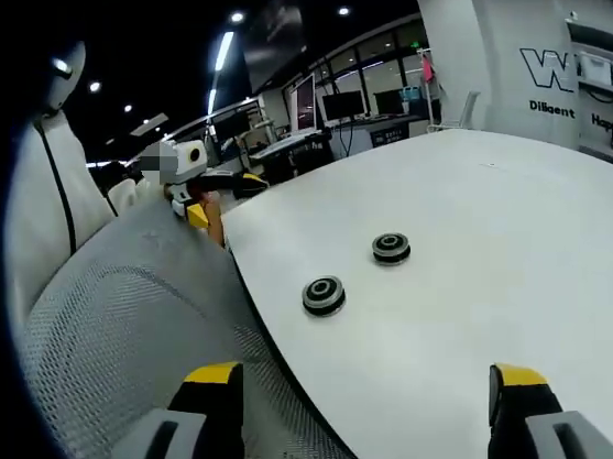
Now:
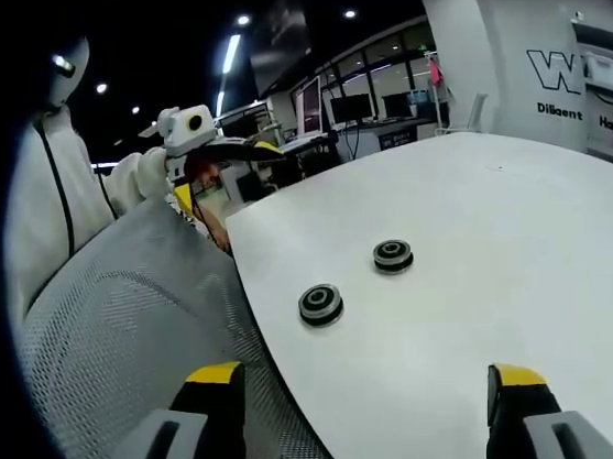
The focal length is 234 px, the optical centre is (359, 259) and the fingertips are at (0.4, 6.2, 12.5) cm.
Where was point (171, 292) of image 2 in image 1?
[174, 287]
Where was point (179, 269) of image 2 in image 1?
[181, 264]
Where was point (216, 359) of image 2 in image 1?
[218, 353]
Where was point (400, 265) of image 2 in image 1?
[397, 257]
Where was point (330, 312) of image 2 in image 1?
[333, 302]
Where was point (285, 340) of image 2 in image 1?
[289, 330]
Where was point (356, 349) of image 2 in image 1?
[359, 337]
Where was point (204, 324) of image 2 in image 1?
[206, 317]
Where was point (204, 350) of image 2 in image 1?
[207, 343]
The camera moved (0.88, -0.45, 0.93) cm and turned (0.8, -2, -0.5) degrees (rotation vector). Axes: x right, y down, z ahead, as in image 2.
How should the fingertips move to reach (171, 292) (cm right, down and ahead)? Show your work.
Match in image 1: (174, 287)
Lens distortion: too large to triangulate
Estimated depth ≈ 17.3 cm
Right of the camera ≈ -18.6 cm
Down from the camera ≈ 3.3 cm
Offset = (right, down, depth) − fingertips = (-18.6, 3.3, 17.3) − (0.4, 6.2, 12.5) = (-19.0, -2.9, 4.8) cm
Between the fingers? no
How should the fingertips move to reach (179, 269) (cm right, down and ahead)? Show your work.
Match in image 1: (181, 264)
Lens distortion: too large to triangulate
Estimated depth ≈ 21.4 cm
Right of the camera ≈ -21.0 cm
Down from the camera ≈ 1.2 cm
Offset = (right, down, depth) − fingertips = (-21.0, 1.2, 21.4) − (0.4, 6.2, 12.5) = (-21.4, -5.0, 8.9) cm
Between the fingers? no
